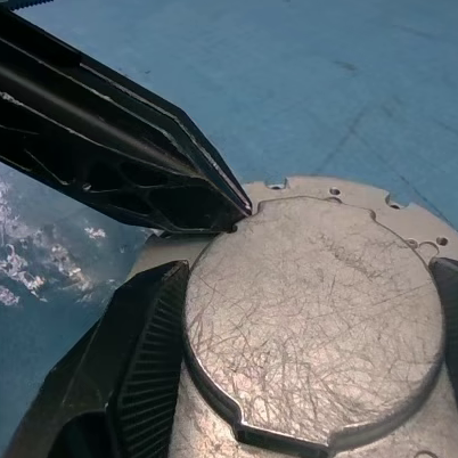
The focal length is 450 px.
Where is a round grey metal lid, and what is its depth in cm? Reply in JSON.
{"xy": [315, 322], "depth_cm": 9.2}
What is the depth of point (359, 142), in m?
0.20
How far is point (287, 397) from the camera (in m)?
0.08
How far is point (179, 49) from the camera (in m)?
0.25
